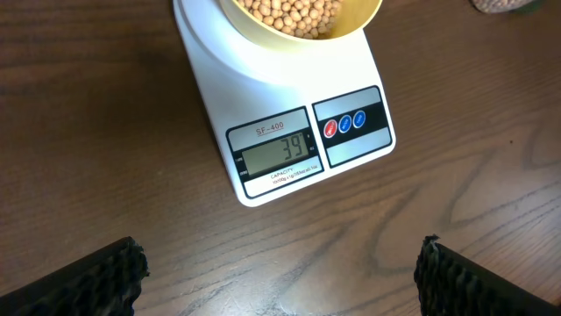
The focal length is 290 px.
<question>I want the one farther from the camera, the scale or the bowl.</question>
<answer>scale</answer>
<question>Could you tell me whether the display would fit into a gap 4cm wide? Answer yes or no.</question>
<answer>Yes</answer>
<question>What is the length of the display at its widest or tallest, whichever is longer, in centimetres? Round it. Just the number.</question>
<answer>5</answer>
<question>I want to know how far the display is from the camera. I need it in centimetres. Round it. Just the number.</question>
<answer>22</answer>
